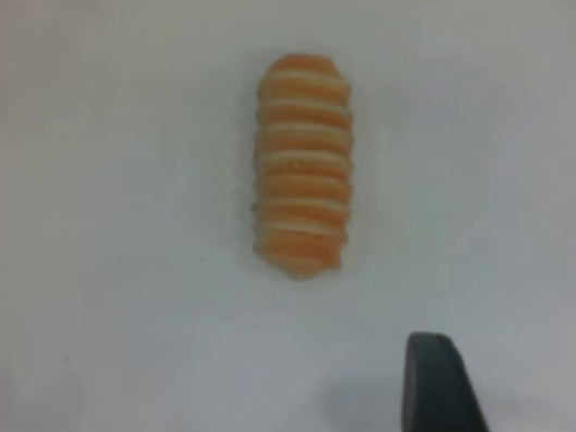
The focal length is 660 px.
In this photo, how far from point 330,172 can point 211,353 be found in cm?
13.5

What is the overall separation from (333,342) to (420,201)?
0.110 meters

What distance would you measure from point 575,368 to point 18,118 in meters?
0.396

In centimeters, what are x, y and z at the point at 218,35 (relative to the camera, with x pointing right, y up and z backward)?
(-4.9, 12.8, -47.1)

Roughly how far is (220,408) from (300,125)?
180 millimetres

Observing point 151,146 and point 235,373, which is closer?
point 235,373

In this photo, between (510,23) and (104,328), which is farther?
(510,23)

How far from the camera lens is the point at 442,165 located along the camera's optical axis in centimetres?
45.0

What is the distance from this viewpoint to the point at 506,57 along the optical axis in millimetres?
471

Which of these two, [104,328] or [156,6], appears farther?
[156,6]

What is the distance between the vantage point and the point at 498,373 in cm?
41.5

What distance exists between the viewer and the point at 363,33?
18.66 inches

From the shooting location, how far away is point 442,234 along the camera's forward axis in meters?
0.437

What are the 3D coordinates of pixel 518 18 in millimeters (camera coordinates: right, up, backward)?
(164, 141, -480)

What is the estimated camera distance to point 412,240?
0.436 meters

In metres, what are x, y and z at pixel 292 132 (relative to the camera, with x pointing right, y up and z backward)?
(0.003, 0.051, -0.411)

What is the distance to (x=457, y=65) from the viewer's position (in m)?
0.469

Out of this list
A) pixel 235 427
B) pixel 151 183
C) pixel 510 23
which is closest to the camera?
pixel 235 427

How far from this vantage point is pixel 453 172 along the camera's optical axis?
44.9 centimetres

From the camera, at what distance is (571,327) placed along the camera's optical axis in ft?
1.390

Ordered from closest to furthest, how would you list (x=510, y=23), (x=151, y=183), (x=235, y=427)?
1. (x=235, y=427)
2. (x=151, y=183)
3. (x=510, y=23)

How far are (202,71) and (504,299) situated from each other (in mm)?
253

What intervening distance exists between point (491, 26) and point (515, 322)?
0.685 feet
